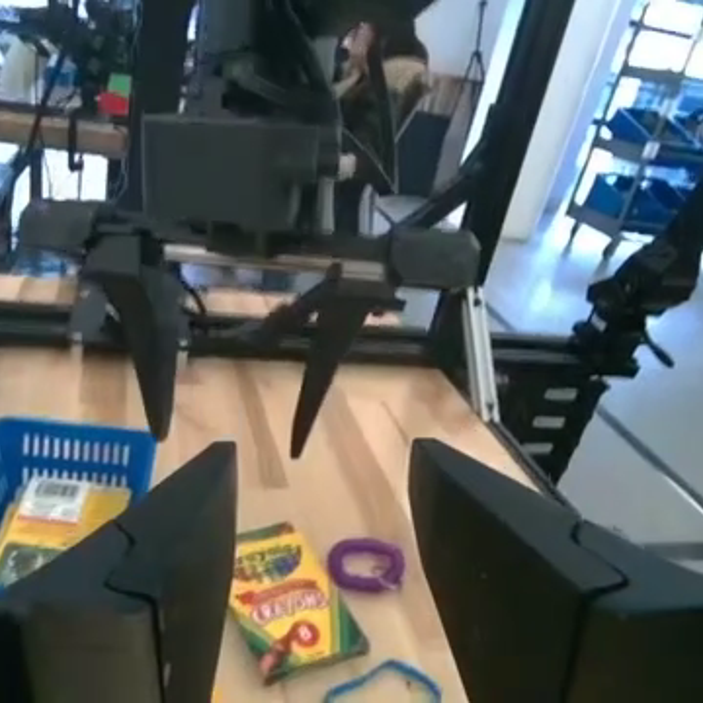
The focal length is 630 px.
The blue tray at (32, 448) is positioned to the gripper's left.
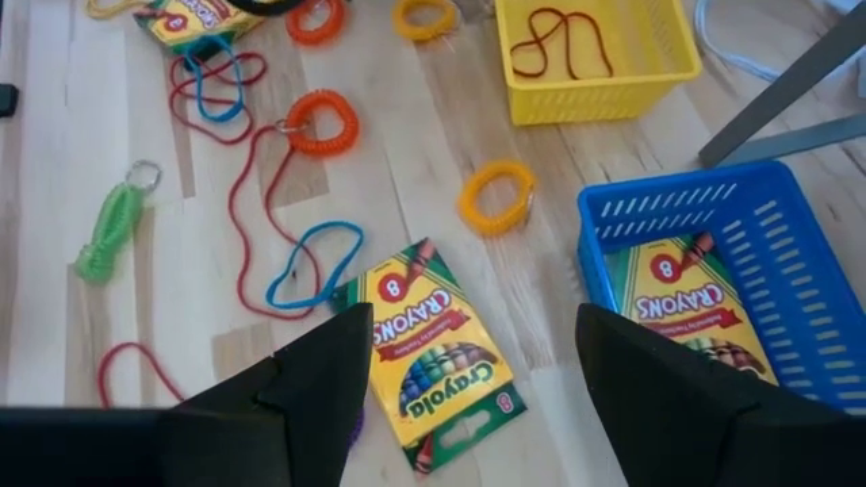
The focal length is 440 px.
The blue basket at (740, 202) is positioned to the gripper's right.
